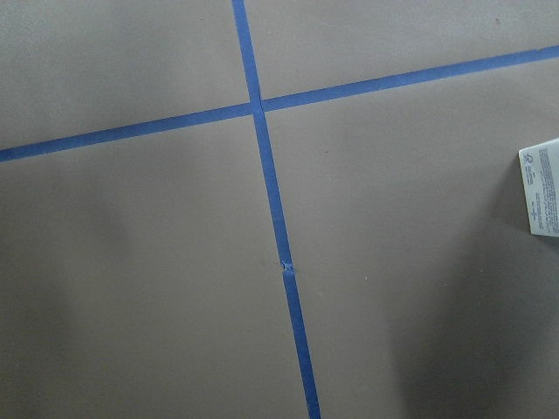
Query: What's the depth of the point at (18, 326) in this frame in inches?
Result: 13.2
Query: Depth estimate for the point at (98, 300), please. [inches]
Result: 13.2
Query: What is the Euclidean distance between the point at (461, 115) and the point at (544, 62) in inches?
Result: 3.2
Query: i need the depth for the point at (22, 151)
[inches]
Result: 13.1
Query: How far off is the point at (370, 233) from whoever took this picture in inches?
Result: 13.1
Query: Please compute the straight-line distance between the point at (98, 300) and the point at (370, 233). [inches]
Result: 9.1
